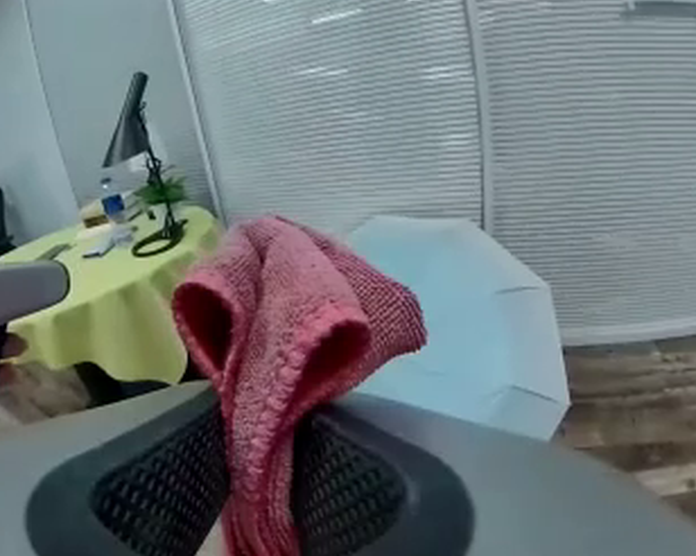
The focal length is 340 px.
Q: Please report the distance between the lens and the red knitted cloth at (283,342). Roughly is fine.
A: ~0.08 m
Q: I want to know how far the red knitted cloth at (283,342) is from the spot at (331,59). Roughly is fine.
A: ~1.30 m
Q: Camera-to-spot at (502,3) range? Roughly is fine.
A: ~0.92 m
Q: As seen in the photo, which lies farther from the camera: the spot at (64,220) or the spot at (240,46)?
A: The spot at (64,220)
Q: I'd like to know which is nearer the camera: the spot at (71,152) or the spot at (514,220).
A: The spot at (514,220)
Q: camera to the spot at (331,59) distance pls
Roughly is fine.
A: ~1.10 m
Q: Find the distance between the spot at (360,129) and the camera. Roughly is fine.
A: ~1.22 m
